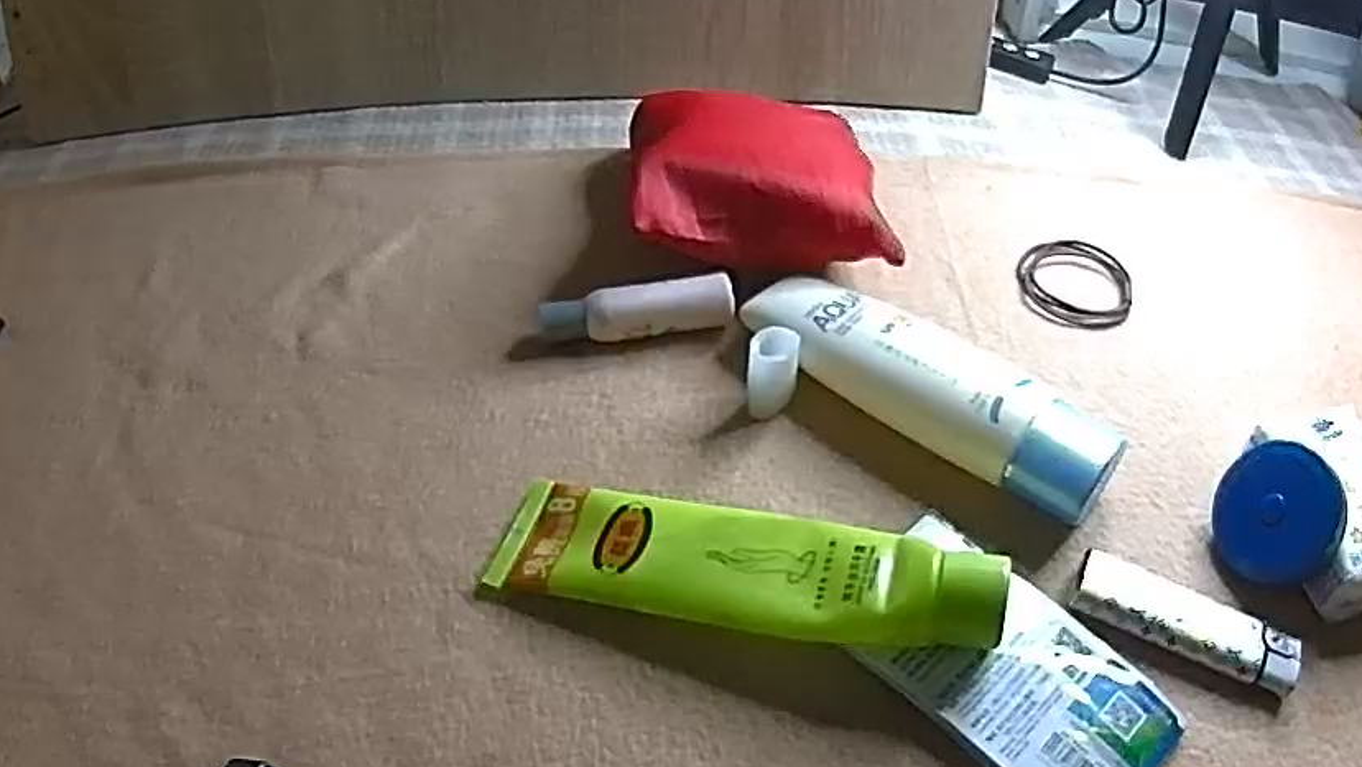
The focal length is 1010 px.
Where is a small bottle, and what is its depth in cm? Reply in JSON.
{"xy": [662, 305], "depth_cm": 36.9}
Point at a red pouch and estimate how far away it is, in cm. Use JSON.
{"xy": [736, 178], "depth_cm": 37.0}
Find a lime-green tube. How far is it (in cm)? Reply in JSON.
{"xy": [708, 565], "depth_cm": 29.7}
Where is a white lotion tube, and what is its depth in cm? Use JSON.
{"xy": [972, 409], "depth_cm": 32.7}
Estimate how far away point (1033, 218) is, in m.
0.446
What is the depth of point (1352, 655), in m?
0.299
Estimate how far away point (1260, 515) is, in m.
0.310
